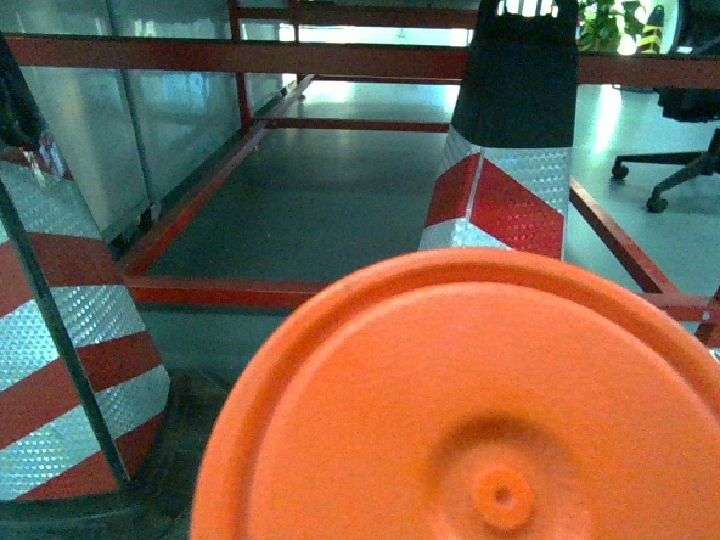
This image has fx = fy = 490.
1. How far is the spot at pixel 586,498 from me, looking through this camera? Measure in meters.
0.074 m
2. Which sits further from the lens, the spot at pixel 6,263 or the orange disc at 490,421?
the spot at pixel 6,263
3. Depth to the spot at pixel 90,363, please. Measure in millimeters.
557 mm
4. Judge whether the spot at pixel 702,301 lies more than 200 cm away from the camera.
no
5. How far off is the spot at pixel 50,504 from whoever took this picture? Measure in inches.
23.5 in
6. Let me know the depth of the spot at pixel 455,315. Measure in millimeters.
85 mm
